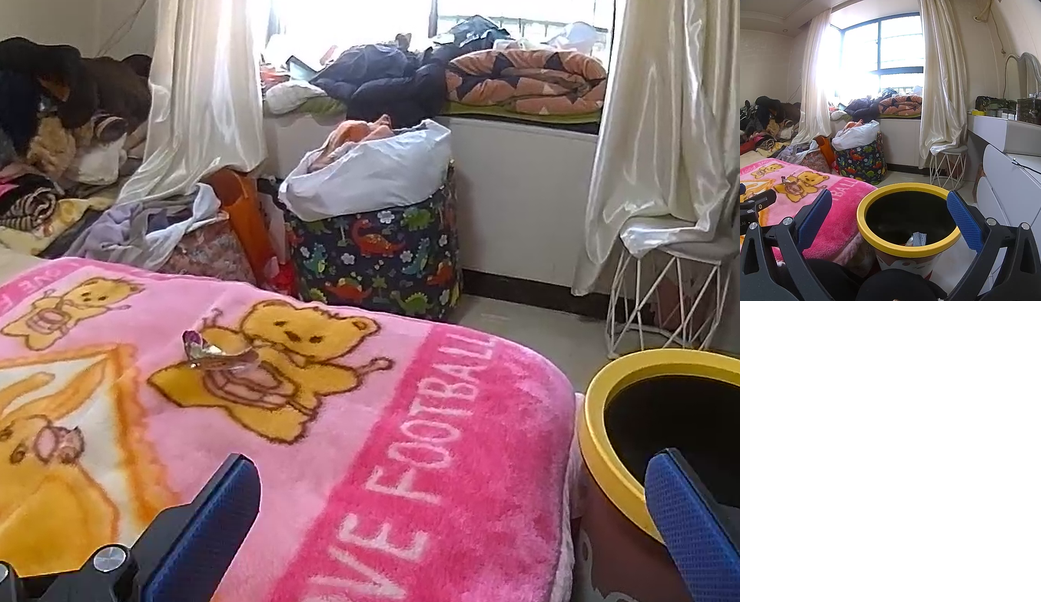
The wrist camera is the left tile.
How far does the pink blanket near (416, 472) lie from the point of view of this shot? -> 31.5 centimetres
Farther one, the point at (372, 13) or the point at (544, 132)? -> the point at (372, 13)
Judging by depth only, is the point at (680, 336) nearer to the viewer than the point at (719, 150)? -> no
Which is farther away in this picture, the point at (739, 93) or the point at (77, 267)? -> the point at (739, 93)
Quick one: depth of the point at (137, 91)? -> 162.6 centimetres
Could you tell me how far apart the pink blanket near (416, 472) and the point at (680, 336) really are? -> 122.1 centimetres
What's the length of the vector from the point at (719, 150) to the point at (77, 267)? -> 150.0 centimetres
